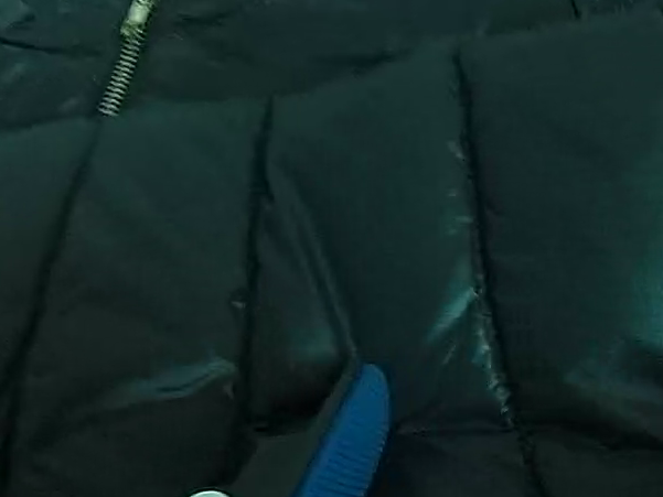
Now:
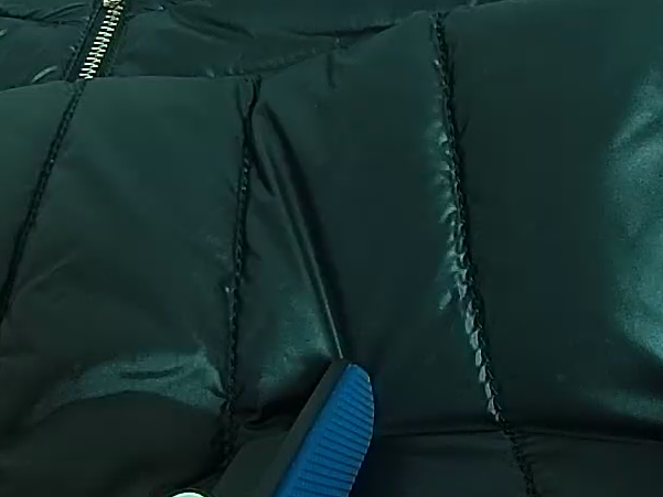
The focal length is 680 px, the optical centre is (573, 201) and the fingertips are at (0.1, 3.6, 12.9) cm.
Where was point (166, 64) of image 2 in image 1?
[184, 92]
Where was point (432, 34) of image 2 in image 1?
[446, 64]
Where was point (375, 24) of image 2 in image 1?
[387, 52]
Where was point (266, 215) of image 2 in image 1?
[279, 233]
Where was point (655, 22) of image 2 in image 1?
[659, 51]
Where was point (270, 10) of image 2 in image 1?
[285, 39]
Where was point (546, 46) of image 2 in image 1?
[551, 82]
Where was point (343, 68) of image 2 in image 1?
[356, 94]
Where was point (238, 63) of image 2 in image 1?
[253, 90]
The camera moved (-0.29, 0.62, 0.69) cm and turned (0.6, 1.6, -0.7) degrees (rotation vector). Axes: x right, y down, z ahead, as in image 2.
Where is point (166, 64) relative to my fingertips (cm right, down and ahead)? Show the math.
Same point in image 1: (184, 92)
Lens distortion: too large to triangulate
Depth: about 14.6 cm
Right of the camera: about -10.3 cm
Down from the camera: about -3.5 cm
Offset = (right, down, depth) - fingertips = (-10.3, -3.5, 14.6) - (0.1, 3.6, 12.9) = (-10.4, -7.1, 1.7) cm
Is that point where the fingertips would close? no
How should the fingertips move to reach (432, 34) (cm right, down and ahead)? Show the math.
Same point in image 1: (446, 64)
Lens distortion: small
With the camera's turn undone = (446, 64) rotated by (-0.6, -1.6, 0.7) degrees = (428, 69)
Shift in y = 69 - 34 = 35 px
Pixels from centre = 69 - 201 = -132 px
Depth = (focal length * move down - pixels from centre * move ahead) / shift = (680 * 0.62 - (-132) * 0.69) / 35 = (421.6 - (-91.08)) / 35 = 512.68 / 35 = 14.6 cm
Right of the camera: about -3.2 cm
Down from the camera: about -3.8 cm
Offset = (right, down, depth) - fingertips = (-3.2, -3.8, 14.6) - (0.1, 3.6, 12.9) = (-3.3, -7.4, 1.7) cm
Is that point where the fingertips would close? no
